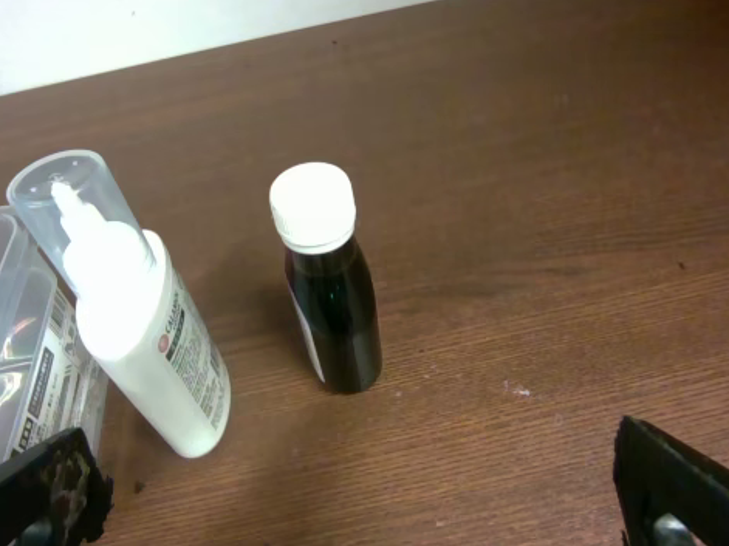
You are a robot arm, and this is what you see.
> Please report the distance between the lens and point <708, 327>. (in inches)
10.1 in, roughly.
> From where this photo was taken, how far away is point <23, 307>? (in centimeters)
That's 18.9 cm.
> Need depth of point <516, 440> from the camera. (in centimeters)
22.7 cm or so.
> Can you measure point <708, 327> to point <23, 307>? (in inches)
Approximately 12.3 in.
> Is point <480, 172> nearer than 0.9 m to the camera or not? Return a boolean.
True
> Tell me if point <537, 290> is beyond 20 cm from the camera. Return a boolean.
True
